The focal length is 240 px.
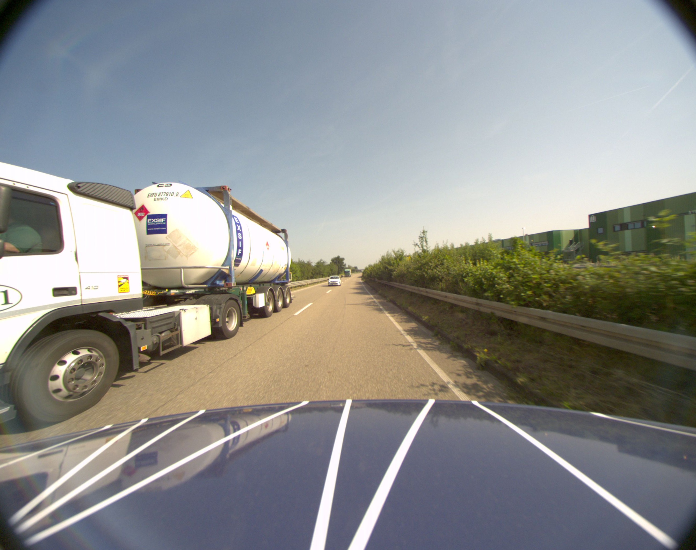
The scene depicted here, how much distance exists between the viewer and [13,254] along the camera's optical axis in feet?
7.22

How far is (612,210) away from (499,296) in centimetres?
7942

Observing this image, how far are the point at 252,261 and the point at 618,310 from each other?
323 inches

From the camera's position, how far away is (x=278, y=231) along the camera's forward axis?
11722 mm

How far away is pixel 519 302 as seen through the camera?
443 cm

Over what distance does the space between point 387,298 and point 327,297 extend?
4914mm

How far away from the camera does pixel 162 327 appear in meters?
4.24

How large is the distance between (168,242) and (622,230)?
83376mm

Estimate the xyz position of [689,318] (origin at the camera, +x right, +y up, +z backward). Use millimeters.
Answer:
(3231, -381, -2321)

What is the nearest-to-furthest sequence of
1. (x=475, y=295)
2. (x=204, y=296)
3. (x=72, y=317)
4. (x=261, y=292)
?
(x=72, y=317) < (x=475, y=295) < (x=204, y=296) < (x=261, y=292)

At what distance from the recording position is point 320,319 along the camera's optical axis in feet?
30.6

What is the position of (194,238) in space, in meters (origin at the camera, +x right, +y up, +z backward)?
(-3.68, 0.94, -5.80)

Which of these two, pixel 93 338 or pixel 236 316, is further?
pixel 236 316

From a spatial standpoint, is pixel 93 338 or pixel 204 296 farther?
pixel 204 296

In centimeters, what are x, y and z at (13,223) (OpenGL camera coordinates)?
(-304, 49, -221)

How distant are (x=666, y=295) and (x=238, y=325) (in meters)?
7.75

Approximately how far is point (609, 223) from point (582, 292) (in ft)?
264

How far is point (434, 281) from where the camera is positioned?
365 inches

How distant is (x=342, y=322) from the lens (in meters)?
8.65

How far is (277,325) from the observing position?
8.41m

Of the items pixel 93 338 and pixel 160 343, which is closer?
pixel 93 338

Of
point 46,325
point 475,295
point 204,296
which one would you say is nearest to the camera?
point 46,325

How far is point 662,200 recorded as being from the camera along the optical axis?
1934 inches
